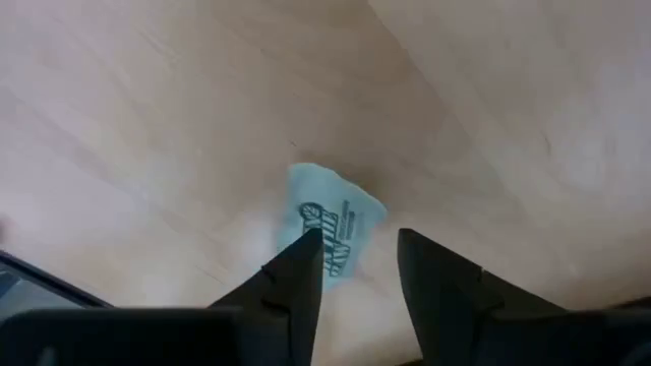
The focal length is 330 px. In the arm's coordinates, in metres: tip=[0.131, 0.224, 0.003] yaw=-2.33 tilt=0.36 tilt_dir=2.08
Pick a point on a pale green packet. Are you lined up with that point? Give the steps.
Pale green packet: at (331, 229)
Going straight down, the gripper lands at: (360, 206)
Gap right in the picture ≈ -0.011 m
Gap up in the picture ≈ -0.013 m
Picture right, in the arm's axes = (cos(yaw), sin(yaw)) = (cos(-2.33), sin(-2.33)) = (-0.688, -0.725)
Picture up, in the arm's axes = (-sin(yaw), cos(yaw)) = (0.725, -0.688)
Move = gap right × picture right + gap up × picture up = -0.011 × (-0.688, -0.725) + (-0.013) × (0.725, -0.688) = (-0.002, 0.017) m
Goal = tip + move = (0.131, 0.224) + (-0.002, 0.017) = (0.129, 0.241) m
Length of the move = √((-0.002)² + 0.017²) = 0.017 m
Lined up (within 0.02 m)? 0.017 < 0.02, so yes
